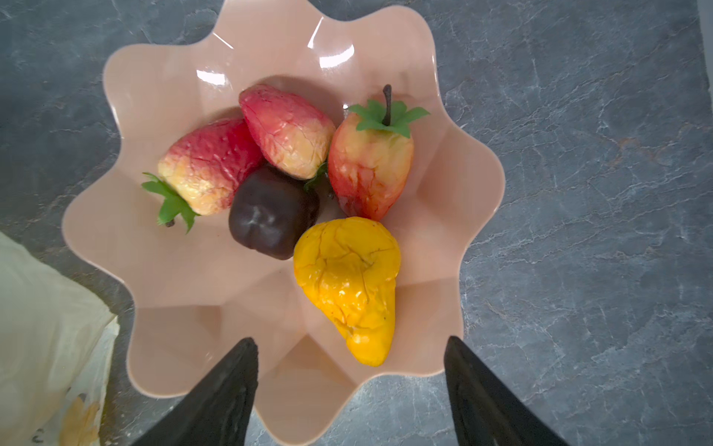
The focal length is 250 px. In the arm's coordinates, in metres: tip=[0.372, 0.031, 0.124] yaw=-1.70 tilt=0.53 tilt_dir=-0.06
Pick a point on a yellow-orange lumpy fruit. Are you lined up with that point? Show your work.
Yellow-orange lumpy fruit: pixel (347, 281)
Going straight down, the gripper lands at: (355, 319)
Error right in the picture ≈ -0.005 m
Error up in the picture ≈ 0.020 m
Picture right, in the arm's axes = (cos(yaw), sin(yaw)) = (cos(-1.70), sin(-1.70)) = (-0.129, -0.992)
Picture up, in the arm's axes = (-sin(yaw), cos(yaw)) = (0.992, -0.129)
Move = error right * picture right + error up * picture up = -0.005 * (-0.129, -0.992) + 0.020 * (0.992, -0.129) = (0.020, 0.002) m
New position = tip + move = (0.372, 0.031) + (0.020, 0.002) = (0.392, 0.033) m
Length of the move = sqrt(0.020^2 + 0.002^2) = 0.02010 m
Lined up (within 0.02 m)? 0.02010 >= 0.02, so no
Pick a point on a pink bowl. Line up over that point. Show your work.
Pink bowl: pixel (173, 289)
Going straight down, the gripper lands at: (355, 319)
Error right in the picture ≈ -0.131 m
Error up in the picture ≈ 0.005 m
Picture right, in the arm's axes = (cos(yaw), sin(yaw)) = (cos(-1.70), sin(-1.70)) = (-0.129, -0.992)
Picture up, in the arm's axes = (-sin(yaw), cos(yaw)) = (0.992, -0.129)
Move = error right * picture right + error up * picture up = -0.131 * (-0.129, -0.992) + 0.005 * (0.992, -0.129) = (0.022, 0.129) m
New position = tip + move = (0.372, 0.031) + (0.022, 0.129) = (0.394, 0.160) m
Length of the move = sqrt(0.022^2 + 0.129^2) = 0.131 m
Lined up already (within 0.02 m)? 0.131 >= 0.02, so no
